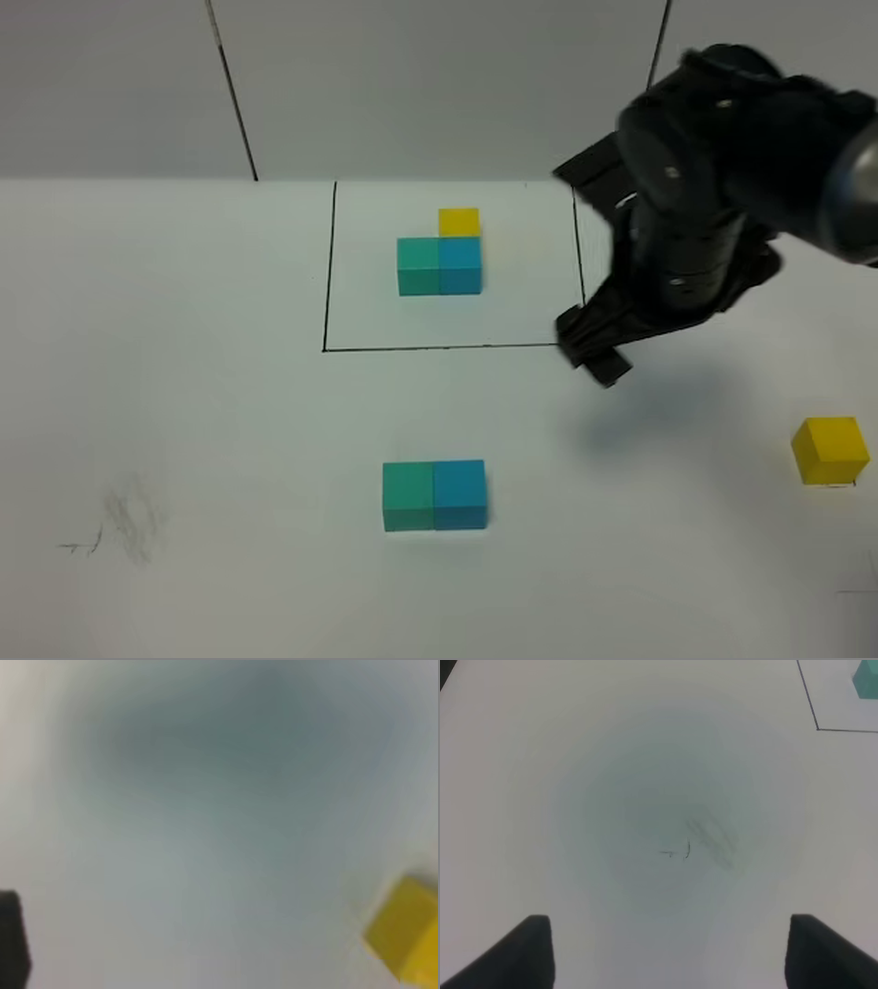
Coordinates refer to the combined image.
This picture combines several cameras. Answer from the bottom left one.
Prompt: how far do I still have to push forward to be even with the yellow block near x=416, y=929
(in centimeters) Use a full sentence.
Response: Along the gripper's pointing direction, the yellow block near x=416, y=929 lies ahead of the fingertips by 12.9 centimeters.

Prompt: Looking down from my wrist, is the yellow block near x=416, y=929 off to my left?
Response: No.

